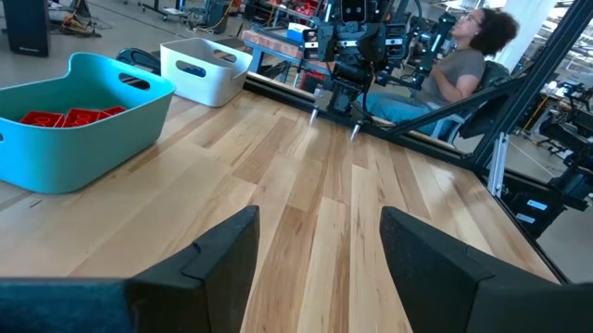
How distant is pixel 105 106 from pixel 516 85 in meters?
0.771

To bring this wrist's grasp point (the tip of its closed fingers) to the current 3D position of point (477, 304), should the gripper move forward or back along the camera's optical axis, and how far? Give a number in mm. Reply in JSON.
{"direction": "back", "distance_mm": 51}

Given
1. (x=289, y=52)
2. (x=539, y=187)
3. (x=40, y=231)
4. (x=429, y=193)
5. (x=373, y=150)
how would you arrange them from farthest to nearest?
(x=289, y=52) > (x=539, y=187) > (x=373, y=150) > (x=429, y=193) > (x=40, y=231)

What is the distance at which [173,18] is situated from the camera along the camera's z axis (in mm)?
4810

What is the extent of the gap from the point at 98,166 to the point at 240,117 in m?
0.298

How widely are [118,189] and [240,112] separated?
0.321 metres

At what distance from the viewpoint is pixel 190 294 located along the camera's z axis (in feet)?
0.173

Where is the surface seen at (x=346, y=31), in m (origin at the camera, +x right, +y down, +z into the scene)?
(0.088, -0.255, 0.553)

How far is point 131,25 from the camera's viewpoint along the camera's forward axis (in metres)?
4.193

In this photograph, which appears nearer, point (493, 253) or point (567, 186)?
point (493, 253)

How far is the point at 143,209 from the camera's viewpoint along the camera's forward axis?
0.970 ft

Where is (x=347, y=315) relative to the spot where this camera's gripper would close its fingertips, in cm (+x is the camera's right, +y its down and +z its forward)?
(3.3, 10.9, 15.2)

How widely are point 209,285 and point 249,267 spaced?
0.030 meters

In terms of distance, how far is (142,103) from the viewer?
41.1cm

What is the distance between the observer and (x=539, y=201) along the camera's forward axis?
72.1 centimetres

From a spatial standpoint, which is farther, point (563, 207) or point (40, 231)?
point (563, 207)

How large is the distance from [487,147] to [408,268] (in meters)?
0.739

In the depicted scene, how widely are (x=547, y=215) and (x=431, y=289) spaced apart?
88.0 centimetres

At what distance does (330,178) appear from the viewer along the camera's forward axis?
471 millimetres

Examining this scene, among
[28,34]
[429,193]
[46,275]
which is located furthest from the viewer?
[28,34]

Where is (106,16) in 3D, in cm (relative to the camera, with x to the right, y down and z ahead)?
(-272.0, -216.9, 419.1)

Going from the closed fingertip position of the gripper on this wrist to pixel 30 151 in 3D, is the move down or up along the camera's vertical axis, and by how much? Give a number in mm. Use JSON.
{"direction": "up", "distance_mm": 34}

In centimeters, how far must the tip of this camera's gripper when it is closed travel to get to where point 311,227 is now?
24.9

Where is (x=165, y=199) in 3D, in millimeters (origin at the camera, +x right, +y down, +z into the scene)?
(-142, 32, 318)

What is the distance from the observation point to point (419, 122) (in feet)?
2.292

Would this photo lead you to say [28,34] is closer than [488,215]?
No

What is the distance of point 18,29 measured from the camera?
8.194ft
